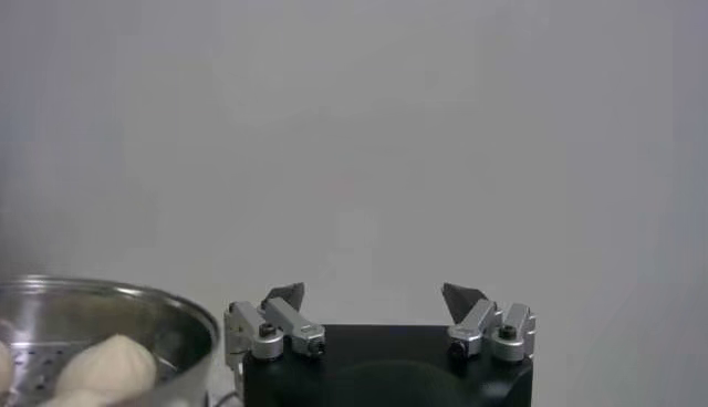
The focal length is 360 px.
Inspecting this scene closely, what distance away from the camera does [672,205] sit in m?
0.398

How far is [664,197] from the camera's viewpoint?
0.401 meters

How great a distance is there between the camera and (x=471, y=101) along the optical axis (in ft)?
1.644

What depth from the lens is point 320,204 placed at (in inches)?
22.88

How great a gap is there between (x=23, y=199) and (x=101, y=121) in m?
0.323

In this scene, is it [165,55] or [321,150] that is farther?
[165,55]

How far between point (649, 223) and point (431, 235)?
24.8 centimetres

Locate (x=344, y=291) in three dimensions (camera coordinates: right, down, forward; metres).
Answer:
(-0.021, 0.131, 0.550)

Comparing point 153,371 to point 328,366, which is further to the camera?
point 153,371

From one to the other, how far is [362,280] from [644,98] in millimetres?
421

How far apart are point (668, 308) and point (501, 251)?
0.179m

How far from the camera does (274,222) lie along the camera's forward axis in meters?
0.612

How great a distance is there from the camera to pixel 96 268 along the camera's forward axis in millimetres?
780

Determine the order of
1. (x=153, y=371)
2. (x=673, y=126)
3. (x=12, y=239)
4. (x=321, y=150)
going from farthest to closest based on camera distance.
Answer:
(x=12, y=239)
(x=321, y=150)
(x=673, y=126)
(x=153, y=371)

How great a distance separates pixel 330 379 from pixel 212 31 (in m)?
0.768

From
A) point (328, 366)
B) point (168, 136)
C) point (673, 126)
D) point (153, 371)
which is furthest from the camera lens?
point (168, 136)

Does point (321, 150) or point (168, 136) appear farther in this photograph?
point (168, 136)

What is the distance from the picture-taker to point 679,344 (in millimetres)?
388

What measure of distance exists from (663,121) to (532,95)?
142mm

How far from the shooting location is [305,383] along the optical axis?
0.422 ft

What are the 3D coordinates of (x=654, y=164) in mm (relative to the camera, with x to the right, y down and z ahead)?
(336, -46, 407)

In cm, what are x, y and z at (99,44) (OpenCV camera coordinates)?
(-61.5, -38.0, 85.2)

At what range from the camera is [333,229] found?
0.568 m
